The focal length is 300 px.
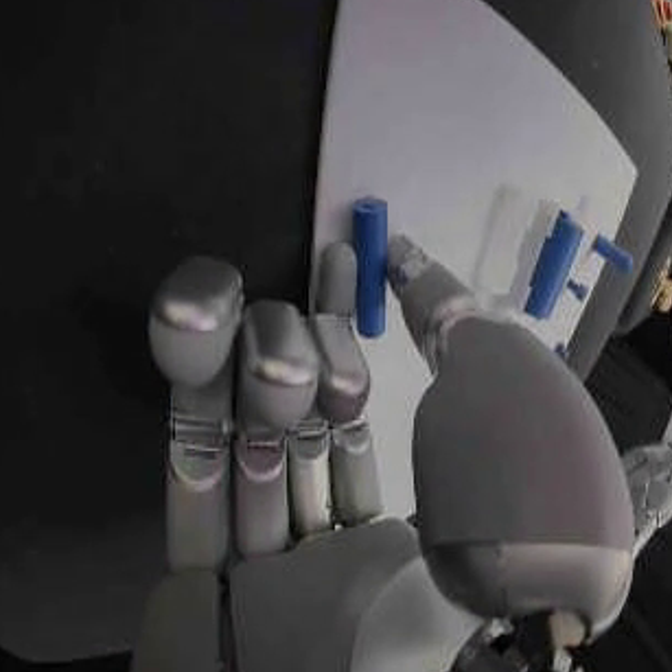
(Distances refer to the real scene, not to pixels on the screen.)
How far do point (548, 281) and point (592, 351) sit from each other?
0.48 meters

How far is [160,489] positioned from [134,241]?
4.59 inches

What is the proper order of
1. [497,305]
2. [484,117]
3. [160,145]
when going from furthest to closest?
[497,305], [484,117], [160,145]

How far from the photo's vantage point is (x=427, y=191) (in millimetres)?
123

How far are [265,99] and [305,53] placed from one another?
18mm

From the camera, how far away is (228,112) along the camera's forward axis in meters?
0.08

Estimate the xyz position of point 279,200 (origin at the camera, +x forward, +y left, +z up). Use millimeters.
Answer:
(106, 22, 41)

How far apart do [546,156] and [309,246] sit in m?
0.15

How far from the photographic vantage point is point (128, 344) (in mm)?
106

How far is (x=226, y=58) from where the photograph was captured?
2.92 inches

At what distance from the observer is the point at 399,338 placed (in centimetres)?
16.1

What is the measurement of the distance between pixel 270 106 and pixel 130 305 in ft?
0.25

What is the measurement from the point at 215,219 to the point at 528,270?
202 millimetres

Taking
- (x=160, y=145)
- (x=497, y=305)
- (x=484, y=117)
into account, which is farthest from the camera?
(x=497, y=305)

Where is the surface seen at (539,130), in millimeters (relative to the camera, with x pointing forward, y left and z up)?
(126, -112, 97)

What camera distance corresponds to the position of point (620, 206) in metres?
0.22

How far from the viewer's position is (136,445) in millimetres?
128

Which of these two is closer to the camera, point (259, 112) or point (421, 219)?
point (259, 112)

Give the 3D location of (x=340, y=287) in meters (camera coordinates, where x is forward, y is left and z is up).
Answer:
(0.114, -0.002, 0.015)

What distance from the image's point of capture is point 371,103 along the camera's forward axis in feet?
0.31

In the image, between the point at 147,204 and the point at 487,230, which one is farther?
the point at 487,230

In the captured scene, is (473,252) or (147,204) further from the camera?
(473,252)

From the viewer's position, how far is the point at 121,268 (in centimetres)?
9.2
